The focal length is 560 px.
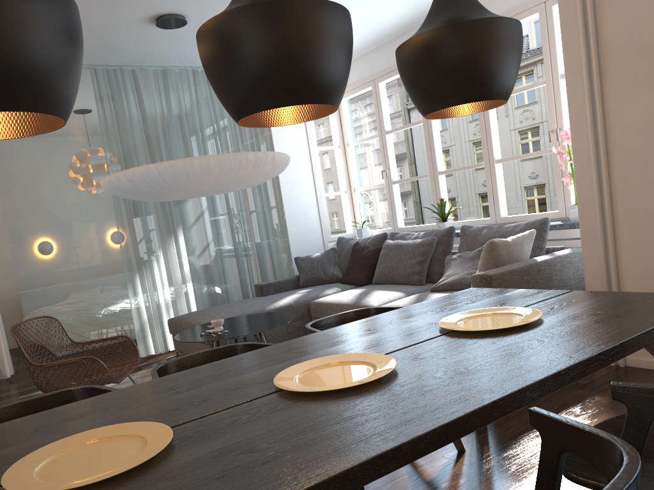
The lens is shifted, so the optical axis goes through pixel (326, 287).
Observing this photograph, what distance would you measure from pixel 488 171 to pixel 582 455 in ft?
14.0

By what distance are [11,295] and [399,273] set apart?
10.8 ft

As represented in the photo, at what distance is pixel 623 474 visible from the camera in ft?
2.88

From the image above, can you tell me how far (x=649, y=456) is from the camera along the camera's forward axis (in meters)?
1.45

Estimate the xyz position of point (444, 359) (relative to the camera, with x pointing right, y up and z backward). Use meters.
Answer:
(0.34, -0.21, -1.61)

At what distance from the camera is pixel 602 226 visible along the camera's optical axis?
128 inches

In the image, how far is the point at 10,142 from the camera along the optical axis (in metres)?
4.75

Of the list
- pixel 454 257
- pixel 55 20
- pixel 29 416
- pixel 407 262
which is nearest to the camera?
pixel 55 20

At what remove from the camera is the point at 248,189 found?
597 cm

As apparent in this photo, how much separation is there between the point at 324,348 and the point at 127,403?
67 cm

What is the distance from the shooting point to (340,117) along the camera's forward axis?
6615mm

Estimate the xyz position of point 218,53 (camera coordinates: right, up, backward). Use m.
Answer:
(-0.26, 0.56, -1.36)

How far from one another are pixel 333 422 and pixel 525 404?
17.6 inches

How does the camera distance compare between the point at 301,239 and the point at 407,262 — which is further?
the point at 301,239

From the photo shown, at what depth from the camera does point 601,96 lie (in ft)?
10.3

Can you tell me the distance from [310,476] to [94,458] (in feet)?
1.80

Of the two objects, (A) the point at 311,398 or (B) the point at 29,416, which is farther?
(B) the point at 29,416

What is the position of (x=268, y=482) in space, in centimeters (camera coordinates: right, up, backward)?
(-10, -35, -101)

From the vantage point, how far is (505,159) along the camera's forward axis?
486 centimetres

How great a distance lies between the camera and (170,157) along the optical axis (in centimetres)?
550

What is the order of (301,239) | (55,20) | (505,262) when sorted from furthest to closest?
(301,239), (505,262), (55,20)

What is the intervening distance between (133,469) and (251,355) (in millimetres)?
885

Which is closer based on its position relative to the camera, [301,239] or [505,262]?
[505,262]
